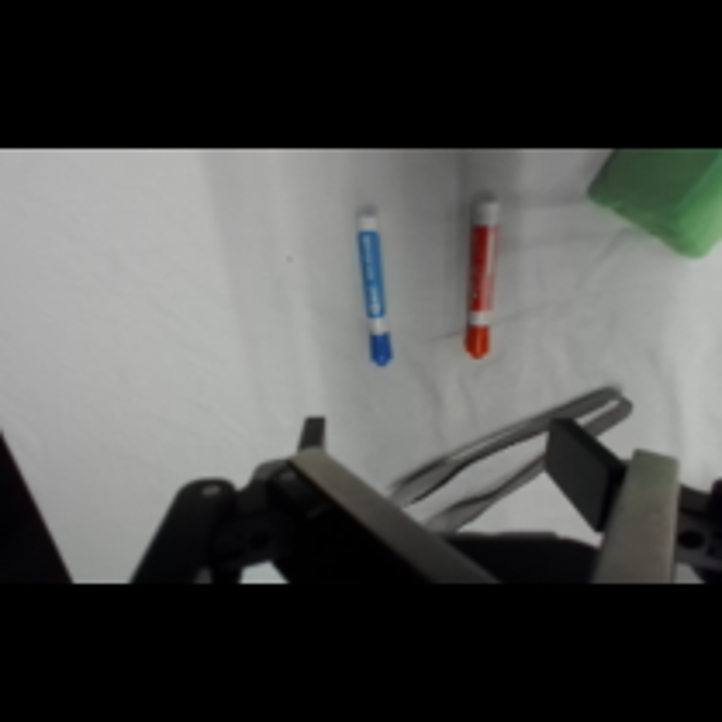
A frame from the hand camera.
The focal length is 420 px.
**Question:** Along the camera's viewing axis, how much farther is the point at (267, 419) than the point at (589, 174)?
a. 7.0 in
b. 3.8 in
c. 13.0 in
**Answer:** b

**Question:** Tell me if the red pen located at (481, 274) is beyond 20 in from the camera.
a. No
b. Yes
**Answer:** a

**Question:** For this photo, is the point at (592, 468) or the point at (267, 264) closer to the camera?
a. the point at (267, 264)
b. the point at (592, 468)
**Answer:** b

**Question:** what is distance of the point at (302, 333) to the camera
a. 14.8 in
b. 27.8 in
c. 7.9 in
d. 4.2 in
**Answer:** a

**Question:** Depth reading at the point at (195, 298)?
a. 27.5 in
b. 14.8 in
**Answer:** b

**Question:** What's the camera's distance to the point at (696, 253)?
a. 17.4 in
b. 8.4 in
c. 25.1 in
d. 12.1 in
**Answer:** d

